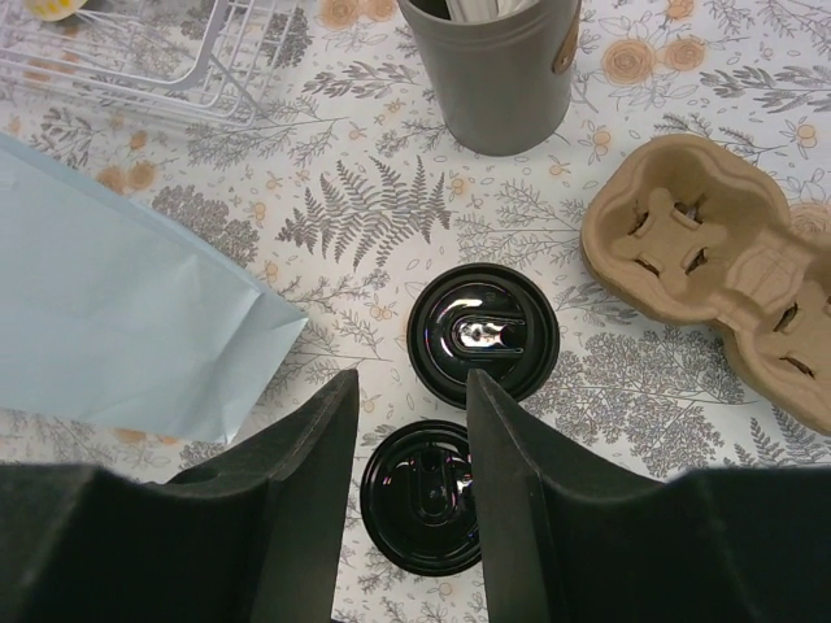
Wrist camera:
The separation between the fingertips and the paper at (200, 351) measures 19.9 cm.
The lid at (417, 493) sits 19.6 cm from the gripper's fingertips.
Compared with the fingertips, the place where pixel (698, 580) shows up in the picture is lower.
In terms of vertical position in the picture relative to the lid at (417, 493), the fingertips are further up.
